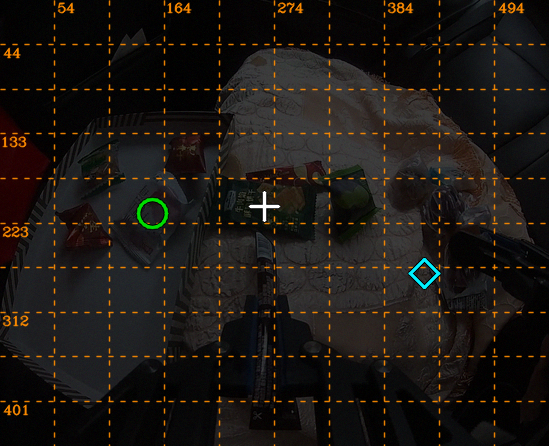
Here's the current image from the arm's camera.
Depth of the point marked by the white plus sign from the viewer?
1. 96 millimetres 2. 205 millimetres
2
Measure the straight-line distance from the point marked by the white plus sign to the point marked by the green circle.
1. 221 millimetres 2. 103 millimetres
2
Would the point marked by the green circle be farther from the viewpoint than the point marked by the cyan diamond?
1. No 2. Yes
1
